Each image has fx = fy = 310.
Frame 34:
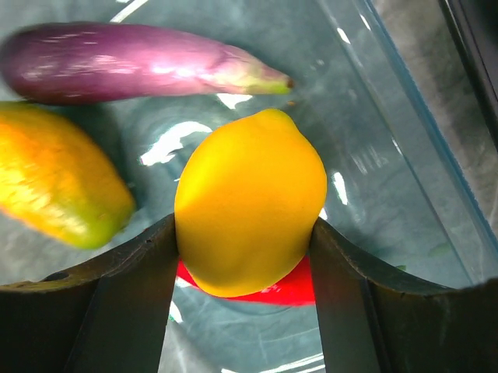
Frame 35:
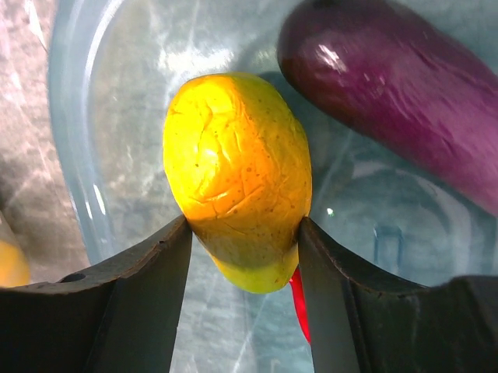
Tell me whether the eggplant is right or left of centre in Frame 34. left
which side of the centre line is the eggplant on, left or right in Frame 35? right
